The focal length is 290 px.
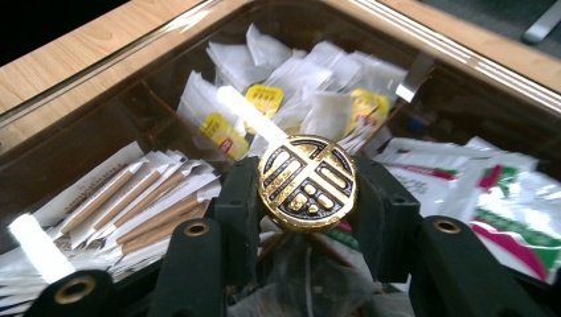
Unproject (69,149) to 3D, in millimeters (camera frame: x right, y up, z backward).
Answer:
(-115, 5, -157)

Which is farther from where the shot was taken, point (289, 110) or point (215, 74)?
point (215, 74)

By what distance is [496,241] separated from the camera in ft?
0.430

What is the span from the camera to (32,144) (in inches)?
5.69

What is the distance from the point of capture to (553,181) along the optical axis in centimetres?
14.9

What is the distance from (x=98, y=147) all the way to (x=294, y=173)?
133 millimetres

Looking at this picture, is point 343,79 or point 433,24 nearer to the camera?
point 343,79

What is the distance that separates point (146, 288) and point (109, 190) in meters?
0.113

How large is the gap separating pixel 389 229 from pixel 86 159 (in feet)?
0.551

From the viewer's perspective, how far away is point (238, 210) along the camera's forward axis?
73 millimetres

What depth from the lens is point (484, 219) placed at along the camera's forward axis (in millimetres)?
137

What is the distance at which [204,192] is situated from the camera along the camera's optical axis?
152 millimetres

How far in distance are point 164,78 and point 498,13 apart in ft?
5.588

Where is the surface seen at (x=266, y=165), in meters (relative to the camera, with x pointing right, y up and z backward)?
(-0.004, -0.002, -0.098)

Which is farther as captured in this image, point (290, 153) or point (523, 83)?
point (523, 83)

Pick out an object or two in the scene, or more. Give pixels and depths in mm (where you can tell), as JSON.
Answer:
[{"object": "glass lid", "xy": [166, 79]}, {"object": "round gold knob", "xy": [307, 181], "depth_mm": 94}]

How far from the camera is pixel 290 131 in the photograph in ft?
0.522

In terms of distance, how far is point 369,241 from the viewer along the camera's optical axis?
0.083 meters
